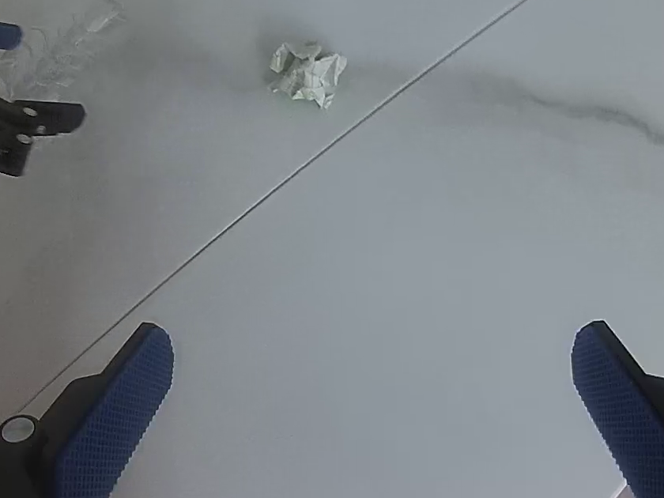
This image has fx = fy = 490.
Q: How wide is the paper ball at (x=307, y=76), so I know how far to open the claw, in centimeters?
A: roughly 4 cm
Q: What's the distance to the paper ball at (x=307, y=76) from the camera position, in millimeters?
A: Depth: 263 mm.
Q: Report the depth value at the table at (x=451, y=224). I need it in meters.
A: The depth is 0.25 m.
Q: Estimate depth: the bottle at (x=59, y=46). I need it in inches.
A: The bottle at (x=59, y=46) sits about 13 in away.
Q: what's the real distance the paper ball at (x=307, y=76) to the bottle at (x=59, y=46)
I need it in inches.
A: Around 9 in.
